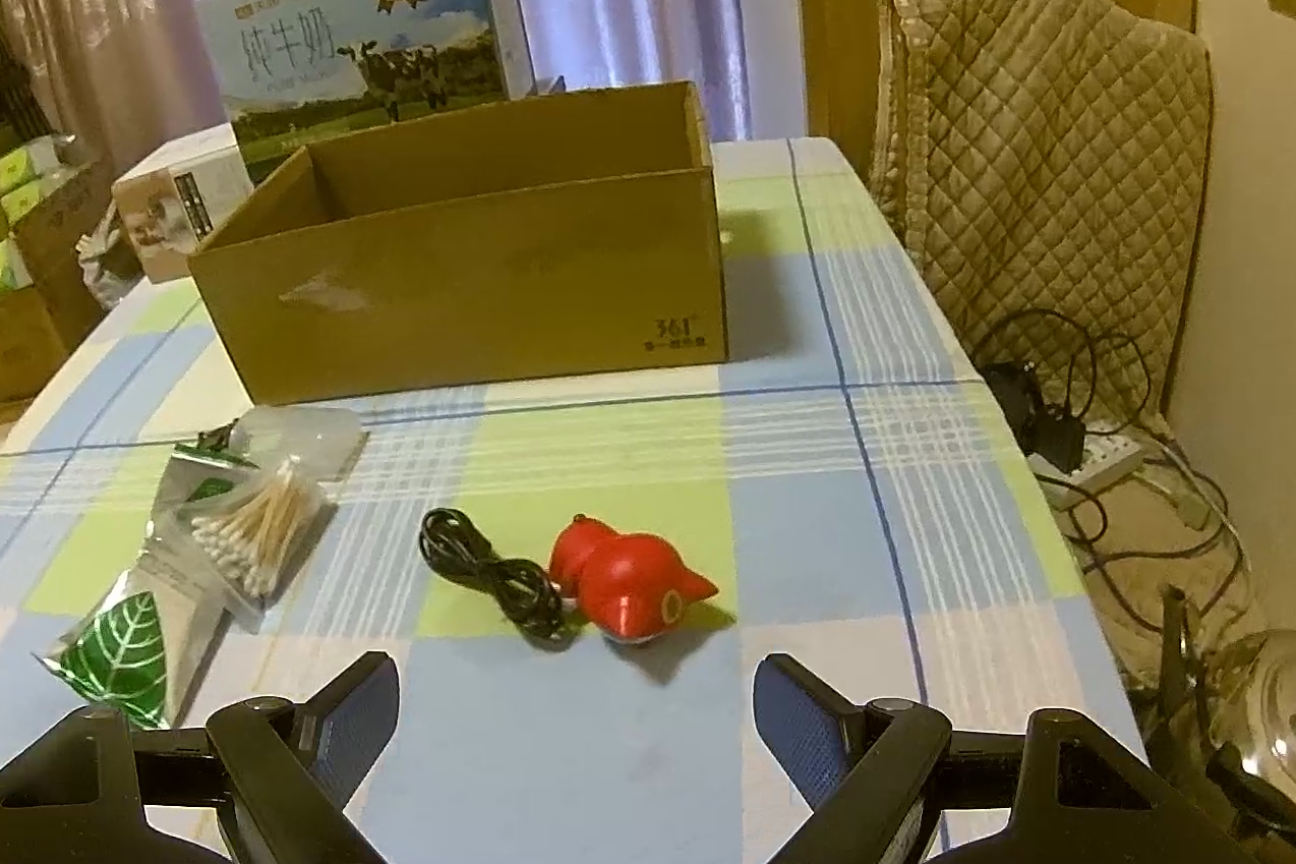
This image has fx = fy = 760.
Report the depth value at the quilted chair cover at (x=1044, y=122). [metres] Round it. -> 0.63 metres
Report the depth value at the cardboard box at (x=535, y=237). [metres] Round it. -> 0.41 metres
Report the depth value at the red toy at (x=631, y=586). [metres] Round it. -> 0.30 metres
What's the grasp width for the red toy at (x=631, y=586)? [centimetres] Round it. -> 4 centimetres
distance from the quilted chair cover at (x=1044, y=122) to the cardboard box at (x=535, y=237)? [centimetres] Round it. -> 61 centimetres
